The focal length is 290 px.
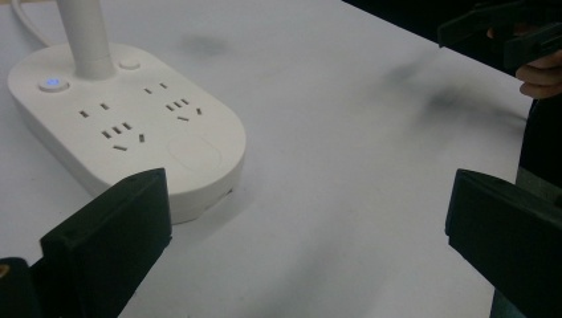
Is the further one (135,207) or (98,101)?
(98,101)

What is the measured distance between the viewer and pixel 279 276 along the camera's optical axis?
0.533 feet

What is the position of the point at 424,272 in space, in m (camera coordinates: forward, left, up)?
(0.184, -0.092, -0.073)

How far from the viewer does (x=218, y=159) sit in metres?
0.173

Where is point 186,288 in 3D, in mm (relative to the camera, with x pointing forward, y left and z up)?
(148, 49, -67)

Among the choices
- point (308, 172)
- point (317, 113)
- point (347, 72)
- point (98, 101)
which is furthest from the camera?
point (347, 72)

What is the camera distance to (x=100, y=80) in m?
0.199

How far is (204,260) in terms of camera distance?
0.160 metres

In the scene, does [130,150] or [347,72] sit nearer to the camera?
[130,150]

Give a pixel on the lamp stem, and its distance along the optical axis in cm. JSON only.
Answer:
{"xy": [85, 36], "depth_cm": 17.8}

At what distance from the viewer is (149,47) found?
30.5cm

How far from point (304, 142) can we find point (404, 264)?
121mm

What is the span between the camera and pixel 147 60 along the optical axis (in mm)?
233

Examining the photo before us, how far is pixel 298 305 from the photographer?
6.06 inches

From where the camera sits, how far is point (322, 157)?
0.795 ft

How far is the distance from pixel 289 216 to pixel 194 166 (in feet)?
0.233

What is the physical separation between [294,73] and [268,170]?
159 mm

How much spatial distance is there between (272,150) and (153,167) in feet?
0.327

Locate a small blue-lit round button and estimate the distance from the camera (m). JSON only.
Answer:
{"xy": [52, 84], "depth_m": 0.185}
